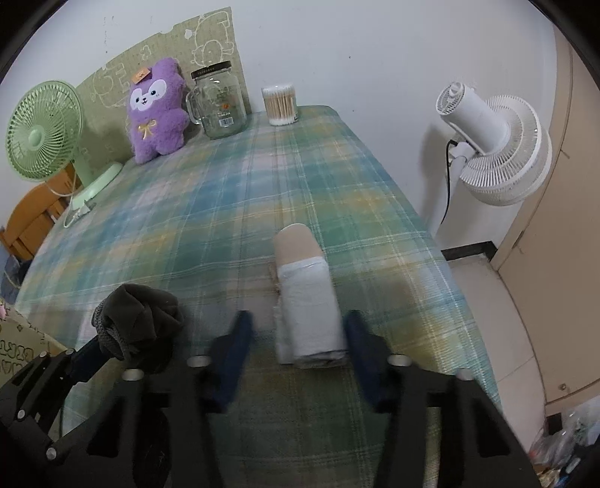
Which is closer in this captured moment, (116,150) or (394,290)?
(394,290)

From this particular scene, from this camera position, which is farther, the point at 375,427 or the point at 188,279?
the point at 188,279

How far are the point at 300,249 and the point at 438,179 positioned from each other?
664mm

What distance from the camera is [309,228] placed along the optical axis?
0.573 ft

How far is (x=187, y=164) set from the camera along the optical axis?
11.90 inches

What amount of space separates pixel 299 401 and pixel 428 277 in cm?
10.7

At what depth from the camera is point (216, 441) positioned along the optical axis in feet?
0.28

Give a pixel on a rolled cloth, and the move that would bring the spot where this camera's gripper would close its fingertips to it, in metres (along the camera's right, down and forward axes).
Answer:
[308, 312], offset (0.004, -0.010, -0.017)

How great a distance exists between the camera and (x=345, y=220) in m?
0.17

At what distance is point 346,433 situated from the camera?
8.5 cm

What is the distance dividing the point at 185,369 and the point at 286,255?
89 mm

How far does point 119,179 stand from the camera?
0.35 m

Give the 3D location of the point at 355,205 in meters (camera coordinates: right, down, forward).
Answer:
(0.048, -0.044, 0.185)

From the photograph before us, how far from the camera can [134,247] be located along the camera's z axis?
0.19 metres

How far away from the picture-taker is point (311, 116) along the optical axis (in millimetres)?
363

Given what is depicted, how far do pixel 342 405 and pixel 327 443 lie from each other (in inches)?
0.85

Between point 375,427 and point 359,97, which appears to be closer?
point 375,427

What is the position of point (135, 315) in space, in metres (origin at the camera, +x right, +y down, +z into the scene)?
(-0.083, 0.029, 0.095)
